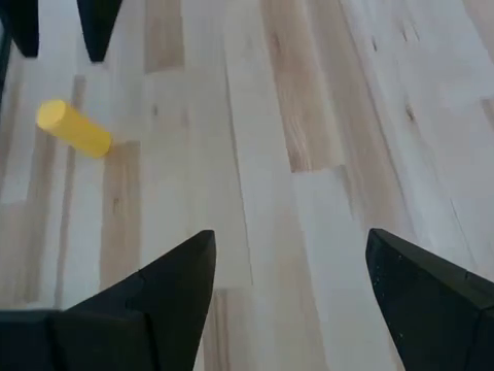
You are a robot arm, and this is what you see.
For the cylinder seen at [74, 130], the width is 0.03 metres.
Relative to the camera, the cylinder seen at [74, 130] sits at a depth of 0.29 metres.
